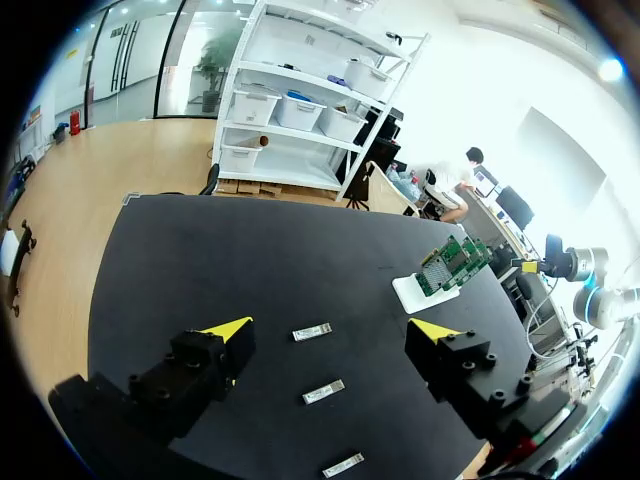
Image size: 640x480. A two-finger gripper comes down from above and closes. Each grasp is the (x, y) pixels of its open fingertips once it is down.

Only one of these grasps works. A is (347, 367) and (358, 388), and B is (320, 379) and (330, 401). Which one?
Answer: B

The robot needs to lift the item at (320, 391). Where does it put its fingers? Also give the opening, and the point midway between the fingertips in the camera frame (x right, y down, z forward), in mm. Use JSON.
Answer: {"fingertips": [[317, 380], [328, 403]], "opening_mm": 35, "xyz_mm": [-9, 188, 221]}

